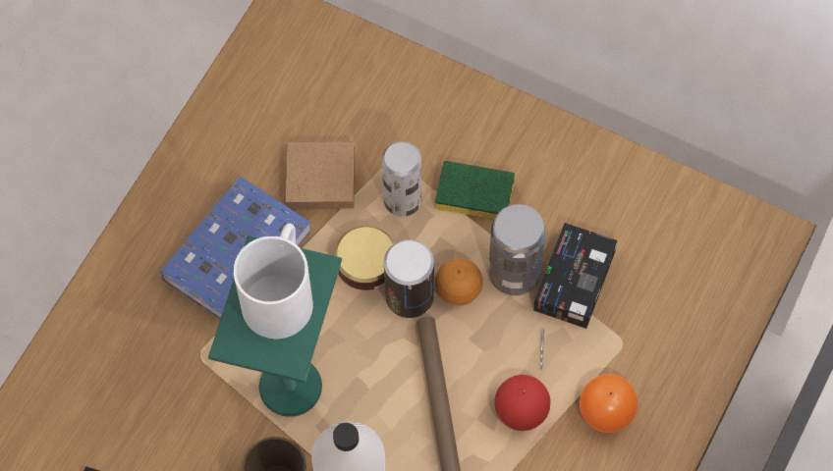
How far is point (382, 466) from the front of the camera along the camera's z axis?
7.847ft

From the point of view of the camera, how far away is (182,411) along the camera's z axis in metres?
2.673

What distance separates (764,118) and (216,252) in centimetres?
79.4

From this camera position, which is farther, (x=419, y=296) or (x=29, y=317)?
(x=29, y=317)

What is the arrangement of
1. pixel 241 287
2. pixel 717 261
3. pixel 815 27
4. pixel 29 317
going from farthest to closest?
pixel 29 317 > pixel 717 261 > pixel 815 27 > pixel 241 287

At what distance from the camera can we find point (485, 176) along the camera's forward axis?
2784 millimetres

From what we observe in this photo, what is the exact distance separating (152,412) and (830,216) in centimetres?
104.9

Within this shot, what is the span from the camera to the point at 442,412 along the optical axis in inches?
103.93

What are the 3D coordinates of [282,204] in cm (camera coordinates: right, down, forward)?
(-18.5, -4.3, 276.6)

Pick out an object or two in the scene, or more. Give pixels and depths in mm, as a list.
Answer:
- mug (274,285): 2435 mm
- box (575,275): 2705 mm

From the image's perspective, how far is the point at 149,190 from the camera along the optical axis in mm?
2810

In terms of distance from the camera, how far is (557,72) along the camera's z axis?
3.016 metres

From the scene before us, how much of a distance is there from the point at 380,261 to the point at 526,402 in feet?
0.950

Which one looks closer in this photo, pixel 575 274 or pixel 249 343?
pixel 249 343

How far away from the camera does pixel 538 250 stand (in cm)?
262.2

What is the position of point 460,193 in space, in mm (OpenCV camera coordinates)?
(60, -58, 2773)

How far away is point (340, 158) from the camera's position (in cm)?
279.9

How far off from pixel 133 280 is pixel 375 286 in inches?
13.18
